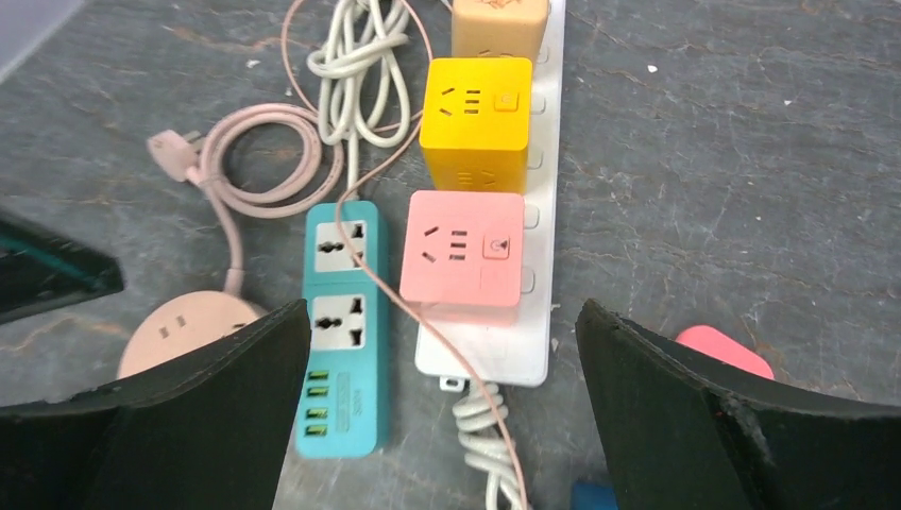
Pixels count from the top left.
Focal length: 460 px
left or right the white socket strip - Right
the yellow cube at (x=474, y=137) distance (gripper tips) - 12.6 cm
lateral gap to the pink adapter at (x=461, y=271) - 0.8 cm right
the plug at (x=173, y=148) lateral side - Left
viewer distance to the pink adapter at (x=461, y=271) - 22.4 cm
